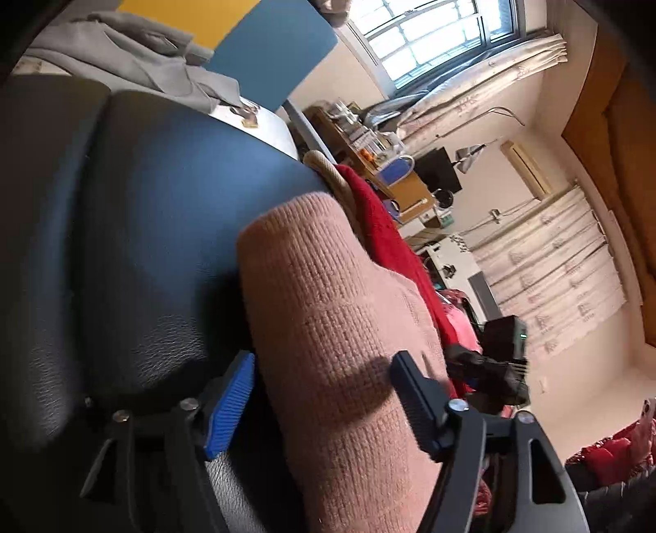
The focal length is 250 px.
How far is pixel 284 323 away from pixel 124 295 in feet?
0.32

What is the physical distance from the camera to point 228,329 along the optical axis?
0.17 metres

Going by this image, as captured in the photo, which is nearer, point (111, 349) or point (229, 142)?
point (111, 349)

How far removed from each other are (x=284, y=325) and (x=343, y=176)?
0.45 m

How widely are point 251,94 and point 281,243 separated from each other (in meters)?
0.86

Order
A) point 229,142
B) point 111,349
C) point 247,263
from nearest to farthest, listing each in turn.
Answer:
point 111,349
point 247,263
point 229,142

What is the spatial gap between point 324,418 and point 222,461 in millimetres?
67

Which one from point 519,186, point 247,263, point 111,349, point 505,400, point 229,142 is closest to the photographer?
point 111,349

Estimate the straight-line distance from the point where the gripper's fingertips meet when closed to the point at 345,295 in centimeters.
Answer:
3.2

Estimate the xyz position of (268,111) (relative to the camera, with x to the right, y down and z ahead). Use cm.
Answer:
(-18.3, -59.2, 68.9)

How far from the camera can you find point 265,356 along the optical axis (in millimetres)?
141

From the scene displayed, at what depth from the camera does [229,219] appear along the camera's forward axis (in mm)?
221

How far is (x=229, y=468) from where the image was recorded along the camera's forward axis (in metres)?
0.11

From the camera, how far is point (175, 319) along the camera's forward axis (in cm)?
13.6

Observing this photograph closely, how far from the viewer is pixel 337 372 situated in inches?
4.62

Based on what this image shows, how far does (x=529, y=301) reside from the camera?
2202mm

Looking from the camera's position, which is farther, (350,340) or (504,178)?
(504,178)

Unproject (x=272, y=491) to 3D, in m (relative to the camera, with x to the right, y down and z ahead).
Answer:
(-0.031, 0.129, 0.117)

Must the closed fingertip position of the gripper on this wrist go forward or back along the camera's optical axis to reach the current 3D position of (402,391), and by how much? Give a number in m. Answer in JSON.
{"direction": "back", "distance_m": 0.029}

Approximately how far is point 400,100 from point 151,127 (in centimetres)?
163.6

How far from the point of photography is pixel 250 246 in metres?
0.15

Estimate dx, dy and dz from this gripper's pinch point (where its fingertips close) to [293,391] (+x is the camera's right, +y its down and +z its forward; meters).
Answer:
(-0.015, 0.021, -0.006)

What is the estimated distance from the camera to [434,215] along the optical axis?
232.9 cm

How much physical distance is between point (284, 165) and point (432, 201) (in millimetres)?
2050

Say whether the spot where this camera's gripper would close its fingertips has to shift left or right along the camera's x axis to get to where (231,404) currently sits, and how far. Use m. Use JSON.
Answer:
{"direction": "left", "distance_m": 0.035}

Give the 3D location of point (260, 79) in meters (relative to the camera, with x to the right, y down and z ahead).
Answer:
(-0.214, -0.715, 0.635)

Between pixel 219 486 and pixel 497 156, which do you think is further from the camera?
pixel 497 156
